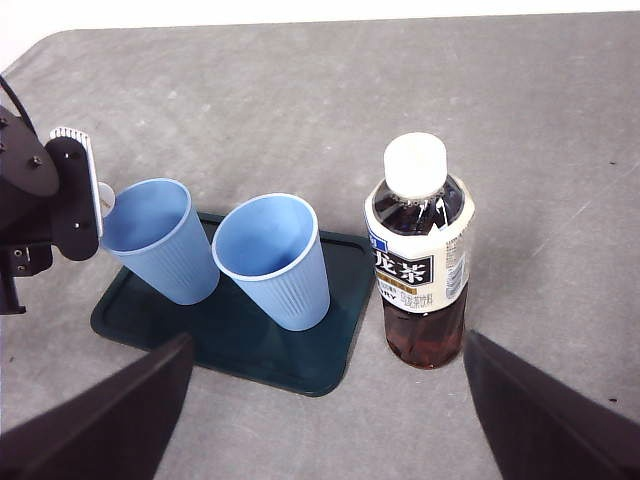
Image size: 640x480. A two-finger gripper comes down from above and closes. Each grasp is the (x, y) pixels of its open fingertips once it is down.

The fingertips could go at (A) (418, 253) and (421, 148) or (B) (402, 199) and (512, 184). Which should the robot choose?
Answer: A

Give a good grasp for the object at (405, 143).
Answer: [[363, 194], [467, 177]]

